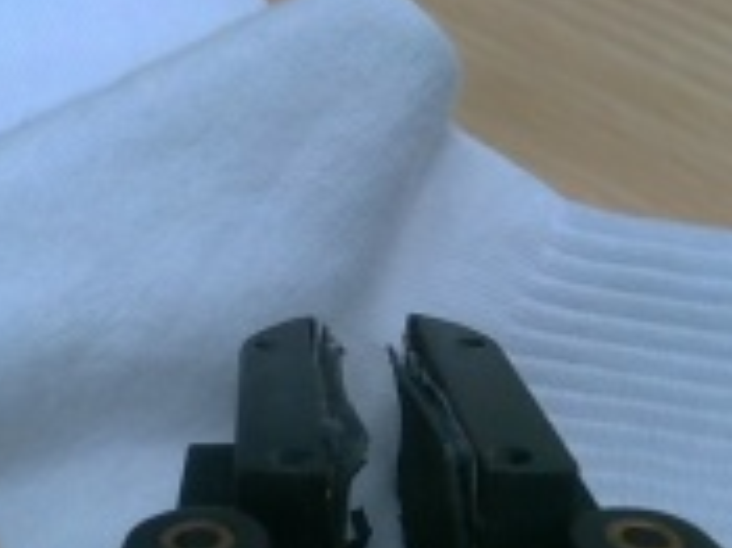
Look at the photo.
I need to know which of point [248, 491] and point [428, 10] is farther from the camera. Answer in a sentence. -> Of the pair point [248, 491] and point [428, 10], the one farther out is point [428, 10].
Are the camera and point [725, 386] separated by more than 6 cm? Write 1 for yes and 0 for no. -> 1
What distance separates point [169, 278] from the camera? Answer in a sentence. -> From the lens, point [169, 278] is about 10.5 cm away.
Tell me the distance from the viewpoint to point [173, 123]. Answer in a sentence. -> The distance from the camera to point [173, 123] is 11.7 cm.
